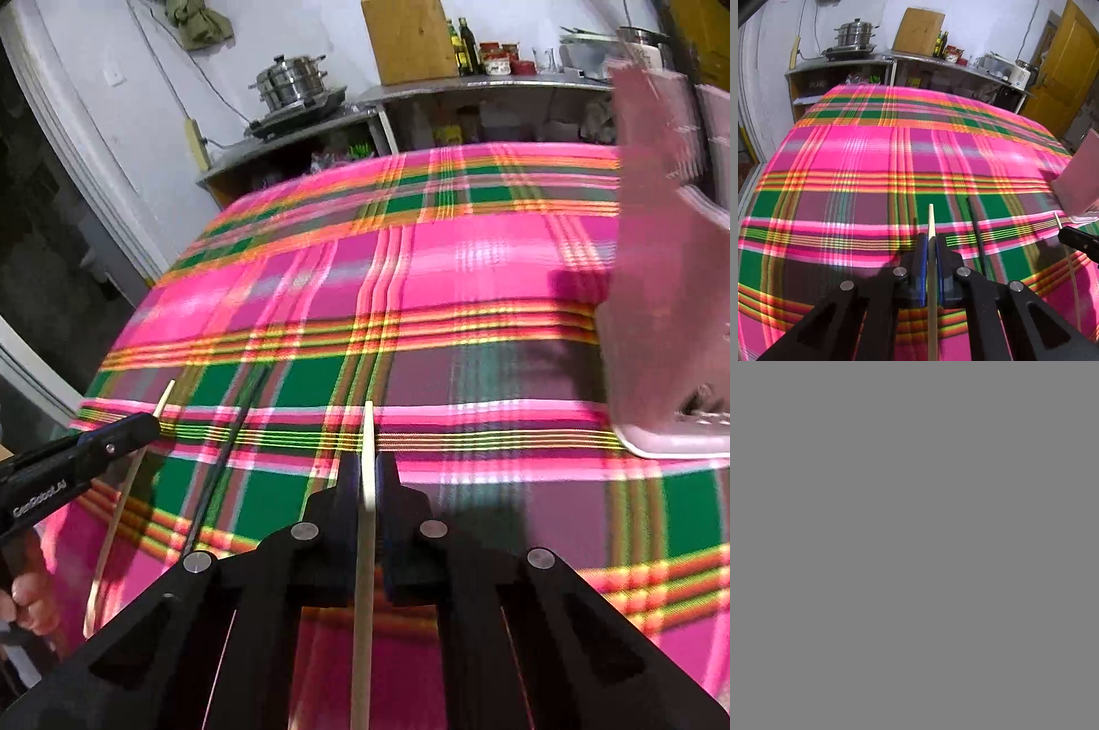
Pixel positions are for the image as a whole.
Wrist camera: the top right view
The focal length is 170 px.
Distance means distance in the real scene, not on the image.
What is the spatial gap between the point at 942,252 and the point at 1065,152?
58.3 centimetres

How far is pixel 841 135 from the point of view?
23.2cm

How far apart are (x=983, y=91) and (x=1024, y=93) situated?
0.41 metres

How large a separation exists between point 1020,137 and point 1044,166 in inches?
3.86

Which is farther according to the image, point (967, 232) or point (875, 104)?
point (875, 104)

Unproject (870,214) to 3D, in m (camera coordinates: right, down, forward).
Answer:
(-0.047, 0.032, 0.157)

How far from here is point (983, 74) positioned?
0.97 m

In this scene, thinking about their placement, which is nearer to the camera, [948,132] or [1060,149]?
[948,132]

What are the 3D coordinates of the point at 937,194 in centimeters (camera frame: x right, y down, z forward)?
(2.1, 1.6, 18.8)

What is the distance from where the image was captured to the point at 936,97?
1.362 ft

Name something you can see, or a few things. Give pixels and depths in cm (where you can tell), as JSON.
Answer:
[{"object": "plaid cloth", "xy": [868, 150], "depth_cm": 21.7}, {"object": "pale chopstick", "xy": [932, 222]}]

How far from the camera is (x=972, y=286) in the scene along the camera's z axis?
63 millimetres

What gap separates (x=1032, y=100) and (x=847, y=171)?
1616 millimetres

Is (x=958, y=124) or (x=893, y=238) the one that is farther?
(x=958, y=124)

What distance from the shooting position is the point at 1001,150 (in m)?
0.28

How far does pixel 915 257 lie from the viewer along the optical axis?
9.0cm

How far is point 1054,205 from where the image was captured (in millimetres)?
213

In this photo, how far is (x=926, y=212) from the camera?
0.555ft
